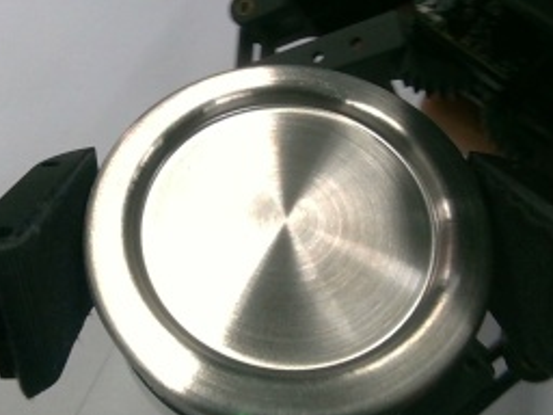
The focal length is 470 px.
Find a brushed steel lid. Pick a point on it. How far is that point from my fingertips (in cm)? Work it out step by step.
Where the fingertips would meet: at (271, 202), depth: about 10.8 cm
Brushed steel lid: at (286, 249), depth: about 8.3 cm
Ahead = object depth - fingertip depth = 8.3 - 10.8 = -2.5 cm
Right of the fingertips: about 0.2 cm
Down from the fingertips: about 0.9 cm
Distance = sqrt(ahead^2 + right^2 + down^2) = sqrt((-2.5)^2 + 0.2^2 + 0.9^2) = 2.7 cm
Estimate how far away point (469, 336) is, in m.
0.078
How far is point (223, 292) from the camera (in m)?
0.079
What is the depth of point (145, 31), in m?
0.313
